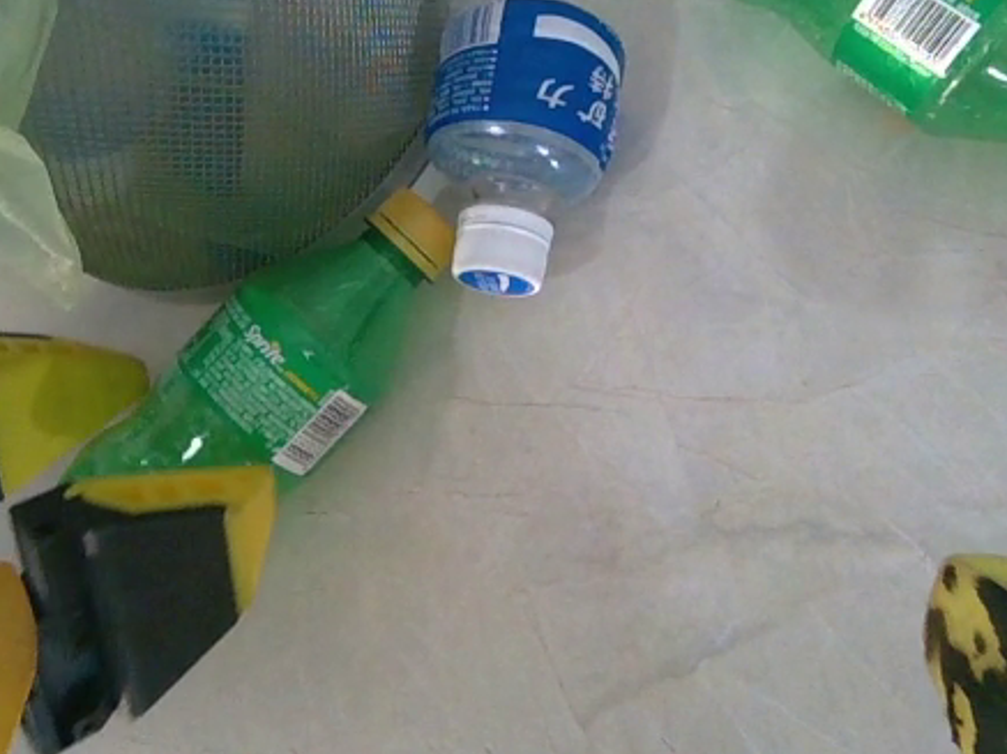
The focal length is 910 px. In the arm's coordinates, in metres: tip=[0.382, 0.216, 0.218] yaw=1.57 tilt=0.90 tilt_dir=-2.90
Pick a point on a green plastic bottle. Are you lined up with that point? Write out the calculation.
Green plastic bottle: at (291, 360)
Spot straight below the gripper: (673, 639)
Gap right in the picture ≈ -0.106 m
Gap up in the picture ≈ 0.082 m
Picture right, in the arm's axes = (cos(yaw), sin(yaw)) = (cos(1.57), sin(1.57)) = (0.001, 1.000)
Picture up, in the arm's axes = (-sin(yaw), cos(yaw)) = (-1.000, 0.001)
Move = gap right × picture right + gap up × picture up = -0.106 × (0.001, 1.000) + 0.082 × (-1.000, 0.001) = (-0.082, -0.106) m
Target = tip + move = (0.382, 0.216) + (-0.082, -0.106) = (0.300, 0.110) m
Distance to move = √((-0.082)² + (-0.106)²) = 0.134 m
Lined up (within 0.02 m)? 0.134 ≥ 0.02, so no
